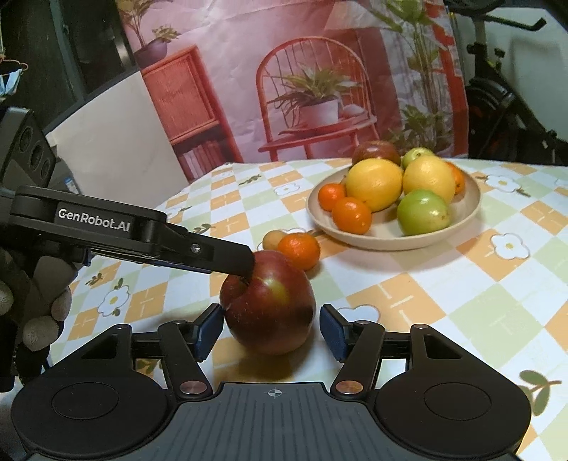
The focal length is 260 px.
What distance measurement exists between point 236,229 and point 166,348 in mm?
280

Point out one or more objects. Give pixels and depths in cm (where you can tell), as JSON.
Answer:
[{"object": "tabletop", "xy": [444, 291], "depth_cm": 16.5}, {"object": "fruit plate", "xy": [468, 212]}, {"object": "red apple", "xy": [267, 301], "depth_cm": 12.4}]

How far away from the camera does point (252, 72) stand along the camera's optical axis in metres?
0.74

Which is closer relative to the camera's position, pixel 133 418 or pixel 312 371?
pixel 133 418

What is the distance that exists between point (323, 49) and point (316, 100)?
0.647ft

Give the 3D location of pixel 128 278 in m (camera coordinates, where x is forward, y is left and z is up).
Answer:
(0.336, 0.202, -0.044)

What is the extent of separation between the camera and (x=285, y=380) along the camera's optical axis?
0.15 metres

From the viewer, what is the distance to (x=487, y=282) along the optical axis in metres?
0.15

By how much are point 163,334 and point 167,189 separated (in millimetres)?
1278

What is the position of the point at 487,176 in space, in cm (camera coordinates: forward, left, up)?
(26.4, -29.7, 9.9)

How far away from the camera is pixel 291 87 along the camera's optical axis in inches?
30.64

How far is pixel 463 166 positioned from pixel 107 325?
0.53 meters

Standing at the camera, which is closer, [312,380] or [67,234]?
[67,234]

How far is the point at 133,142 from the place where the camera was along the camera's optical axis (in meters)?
1.08

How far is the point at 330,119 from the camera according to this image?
85.2 cm

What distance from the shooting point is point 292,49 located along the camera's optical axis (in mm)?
702

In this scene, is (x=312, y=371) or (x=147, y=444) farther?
(x=312, y=371)

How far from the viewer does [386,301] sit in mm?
180
